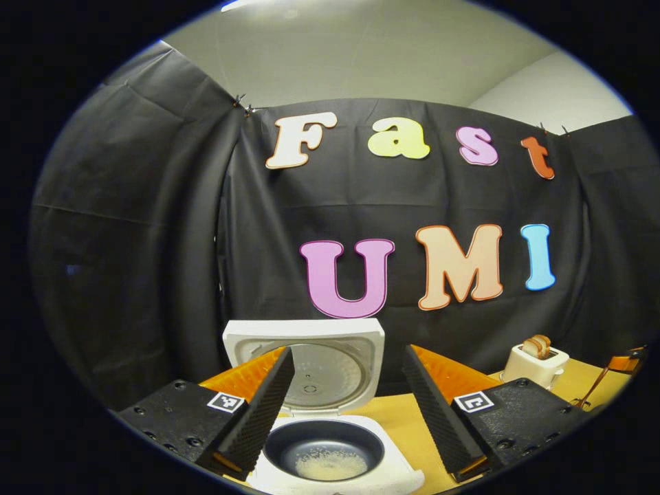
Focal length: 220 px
Would you say the spot at pixel (446, 116) sits under 14 inches away from the camera? (yes/no)
no
Measure how far the spot at pixel (303, 191) and the spot at pixel (446, 116) are from each other.
27.4 inches
How far back from the lens is the spot at pixel (267, 381)?
3.7 inches
Could you estimate how far the spot at pixel (191, 240) is from the camera?
22.7 inches
In this picture, how far from the camera is the spot at pixel (209, 315)?
23.2 inches
